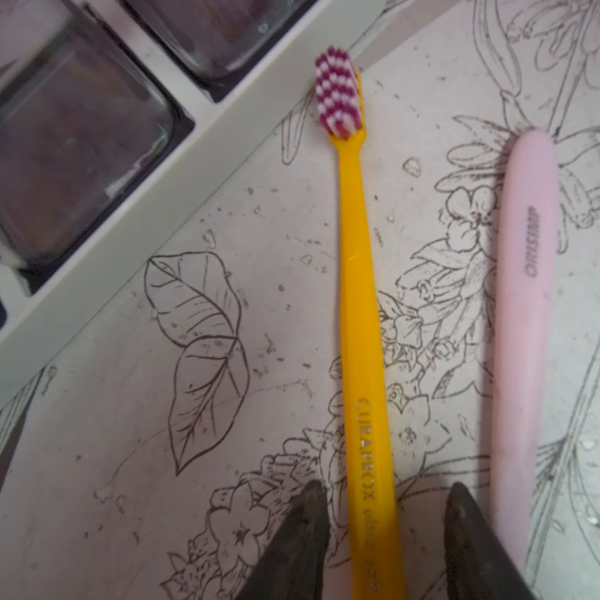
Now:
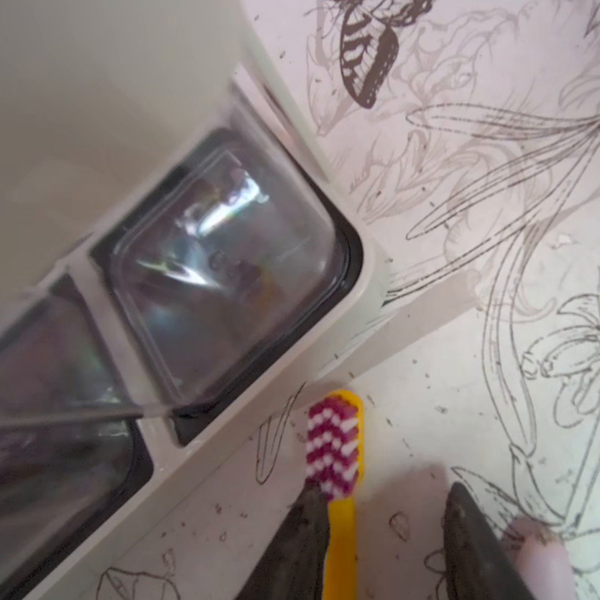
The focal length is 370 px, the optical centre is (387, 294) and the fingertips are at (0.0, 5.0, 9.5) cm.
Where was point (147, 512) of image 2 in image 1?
[189, 181]
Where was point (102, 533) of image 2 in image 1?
[154, 185]
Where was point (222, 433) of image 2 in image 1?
[247, 94]
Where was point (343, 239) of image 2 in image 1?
out of view
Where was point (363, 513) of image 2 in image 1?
[379, 165]
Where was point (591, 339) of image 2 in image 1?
[563, 4]
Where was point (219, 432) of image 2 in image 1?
[245, 93]
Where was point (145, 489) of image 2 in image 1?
[185, 142]
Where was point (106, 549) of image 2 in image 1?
[152, 207]
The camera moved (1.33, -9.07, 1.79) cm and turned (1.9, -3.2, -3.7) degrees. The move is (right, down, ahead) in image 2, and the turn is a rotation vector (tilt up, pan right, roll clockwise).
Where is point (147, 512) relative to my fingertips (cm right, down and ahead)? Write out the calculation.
Match in image 1: (189, 181)
Lens distortion: small
Corrected for the turn = (189, 181) rotated by (-1.9, 3.2, 3.7) degrees = (224, 186)
Shift in y = 186 − 512 = -326 px
Pixels from centre = 186 − 294 = -108 px
Depth = (focal length × move down − pixels from centre × move ahead) / shift = (370 × (-9.07) − (-108) × 1.79) / (-326) = (-3355.9 − (-193.32)) / (-326) = -3162.58 / (-326) = 9.7 cm
Right of the camera ≈ -6.3 cm
Down from the camera ≈ 5.4 cm
From the fingertips = (right, down, depth) − fingertips = (-6.3, 5.4, 9.7) − (0.0, 5.0, 9.5) = (-6.3, 0.4, 0.2) cm
If I closed now, would that point be between the fingertips? no
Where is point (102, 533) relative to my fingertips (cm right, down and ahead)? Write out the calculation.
Match in image 1: (154, 185)
Lens distortion: small
Corrected for the turn = (154, 185) rotated by (-1.9, 3.2, 3.7) degrees = (191, 188)
Shift in y = 188 − 533 = -345 px
Pixels from centre = 188 − 294 = -106 px
Depth = (focal length × move down − pixels from centre × move ahead) / shift = (370 × (-9.07) − (-106) × 1.79) / (-345) = (-3355.9 − (-189.74)) / (-345) = -3166.16 / (-345) = 9.2 cm
Right of the camera ≈ -7.1 cm
Down from the camera ≈ 5.6 cm
From the fingertips = (right, down, depth) − fingertips = (-7.1, 5.6, 9.2) − (0.0, 5.0, 9.5) = (-7.1, 0.6, -0.3) cm
If I closed now, would that point be between the fingertips? no
